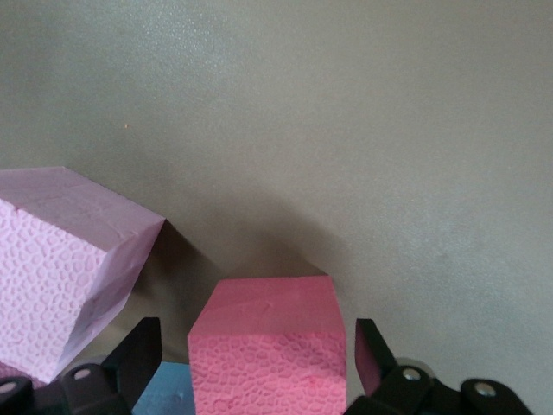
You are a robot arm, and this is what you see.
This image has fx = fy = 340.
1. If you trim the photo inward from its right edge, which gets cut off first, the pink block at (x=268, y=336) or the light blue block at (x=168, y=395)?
the pink block
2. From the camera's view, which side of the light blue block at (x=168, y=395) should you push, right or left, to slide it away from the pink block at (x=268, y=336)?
right
